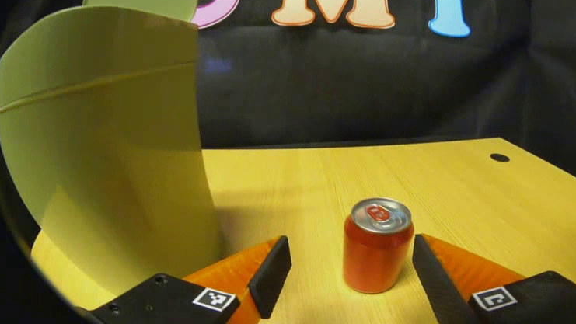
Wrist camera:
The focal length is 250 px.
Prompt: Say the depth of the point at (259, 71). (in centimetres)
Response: 58.8 cm

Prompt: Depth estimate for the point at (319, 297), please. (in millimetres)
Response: 217 mm

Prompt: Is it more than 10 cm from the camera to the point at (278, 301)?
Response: yes

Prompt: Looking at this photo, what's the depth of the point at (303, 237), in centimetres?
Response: 30.8 cm

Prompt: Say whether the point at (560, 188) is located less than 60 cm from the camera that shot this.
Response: yes

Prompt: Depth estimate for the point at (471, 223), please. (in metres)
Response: 0.268 m

